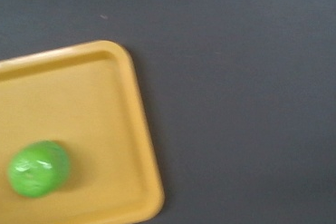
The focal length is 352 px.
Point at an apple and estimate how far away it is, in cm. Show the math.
Location: (38, 168)
Edge pixels: (29, 145), (49, 192)
Size in the image = sqrt((49 - 29)**2 + (192 - 145)**2) = 51 px
Actual size ~ 7.0 cm
Depth = focal length * actual size / size in the image = 352 * 7.0 / 51 = 48.3 cm
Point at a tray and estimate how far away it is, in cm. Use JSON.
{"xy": [83, 93], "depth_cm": 51.7}
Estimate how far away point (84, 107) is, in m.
0.52
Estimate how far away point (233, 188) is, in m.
0.55
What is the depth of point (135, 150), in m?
0.53
